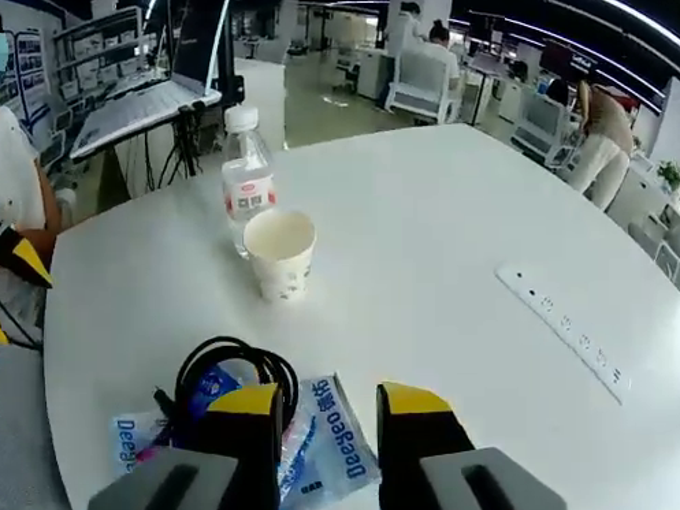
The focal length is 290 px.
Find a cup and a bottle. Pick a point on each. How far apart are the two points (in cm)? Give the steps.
Cup: pixel (278, 237), depth ~ 29.0 cm
Bottle: pixel (248, 182), depth ~ 26.7 cm
Offset in the image plane ~ 5.9 cm
Depth offset = 29.0 - 26.7 = 2.3 cm
Total distance = sqrt(offset in the image plane**2 + depth offset**2) = sqrt(5.9**2 + 2.3**2) = 6.3 cm
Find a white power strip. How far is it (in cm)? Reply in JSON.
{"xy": [519, 282], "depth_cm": 33.1}
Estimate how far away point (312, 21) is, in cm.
368.1
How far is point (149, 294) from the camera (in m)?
0.294
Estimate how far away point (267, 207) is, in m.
0.299
